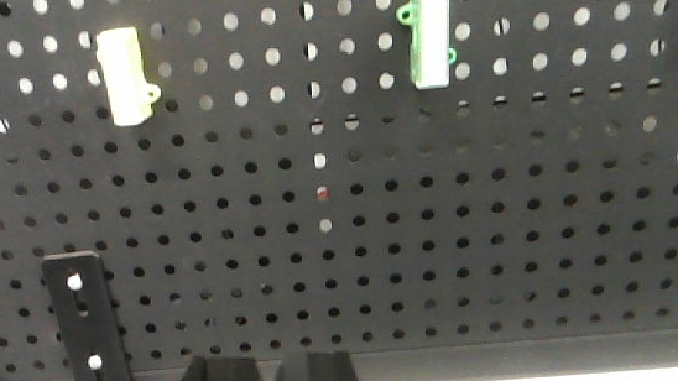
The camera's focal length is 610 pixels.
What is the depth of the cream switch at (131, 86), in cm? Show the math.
True span ~ 3.9 cm
Endpoints: (117, 28), (141, 123)
Span in the image = sqrt((141 - 117)**2 + (123 - 28)**2) = 98 px
Depth = focal length * true span / span in the image = 610 * 3.9 / 98 = 24.3 cm
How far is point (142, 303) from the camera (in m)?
0.318
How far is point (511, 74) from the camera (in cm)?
26.7
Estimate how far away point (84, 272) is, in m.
0.308
